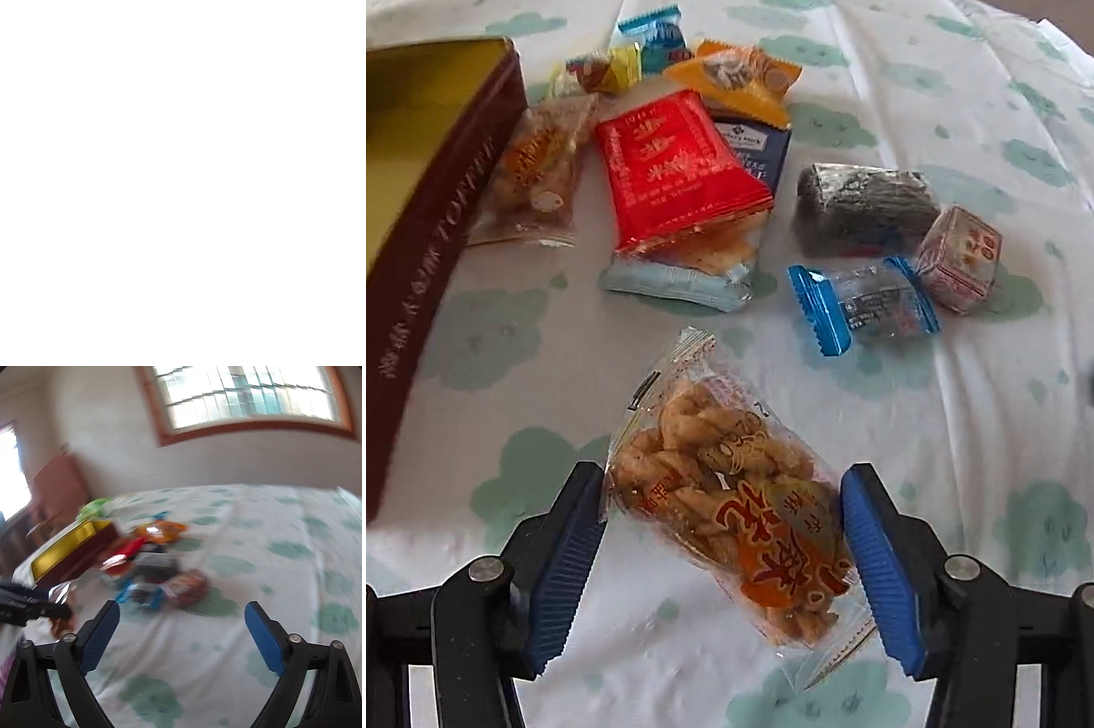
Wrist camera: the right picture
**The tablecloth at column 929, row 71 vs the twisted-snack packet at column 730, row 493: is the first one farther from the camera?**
yep

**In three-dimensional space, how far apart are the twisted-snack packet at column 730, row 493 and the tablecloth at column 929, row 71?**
37.0 cm

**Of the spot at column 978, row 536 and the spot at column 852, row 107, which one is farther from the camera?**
the spot at column 852, row 107

